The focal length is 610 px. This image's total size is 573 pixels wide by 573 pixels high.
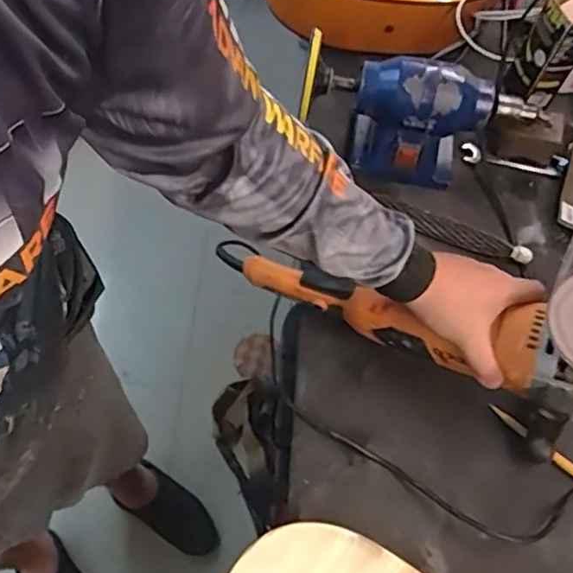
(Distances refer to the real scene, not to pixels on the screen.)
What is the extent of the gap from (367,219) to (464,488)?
1.045 ft

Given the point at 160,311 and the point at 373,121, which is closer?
the point at 373,121

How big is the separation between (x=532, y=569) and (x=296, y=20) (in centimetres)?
80.8

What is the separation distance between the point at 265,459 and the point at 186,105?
1131 millimetres

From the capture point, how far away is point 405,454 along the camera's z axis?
673 mm

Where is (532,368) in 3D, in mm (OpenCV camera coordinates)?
(232, 77, 599)

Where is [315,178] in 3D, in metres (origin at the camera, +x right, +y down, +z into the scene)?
(0.023, -0.088, 0.502)

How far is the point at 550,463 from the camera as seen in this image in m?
0.672

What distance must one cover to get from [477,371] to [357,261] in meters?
0.166

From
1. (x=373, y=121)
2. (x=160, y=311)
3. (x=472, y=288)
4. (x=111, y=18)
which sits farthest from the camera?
(x=160, y=311)

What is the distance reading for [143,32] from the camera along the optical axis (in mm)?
283

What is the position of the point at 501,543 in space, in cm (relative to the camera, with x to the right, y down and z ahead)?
(21.3, 25.5, 63.0)

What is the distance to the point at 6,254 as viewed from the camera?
0.848 feet

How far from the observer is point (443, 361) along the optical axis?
0.654m

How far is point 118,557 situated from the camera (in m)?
1.277

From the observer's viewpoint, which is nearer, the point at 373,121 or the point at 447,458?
the point at 447,458

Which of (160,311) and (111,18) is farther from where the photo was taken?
(160,311)

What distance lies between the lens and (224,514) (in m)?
1.324

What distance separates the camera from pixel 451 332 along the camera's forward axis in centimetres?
59.6

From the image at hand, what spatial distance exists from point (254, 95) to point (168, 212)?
1158 mm

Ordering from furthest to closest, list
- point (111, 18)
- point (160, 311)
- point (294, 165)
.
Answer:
point (160, 311), point (294, 165), point (111, 18)

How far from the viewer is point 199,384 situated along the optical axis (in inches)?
57.31

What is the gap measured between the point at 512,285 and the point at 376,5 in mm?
522
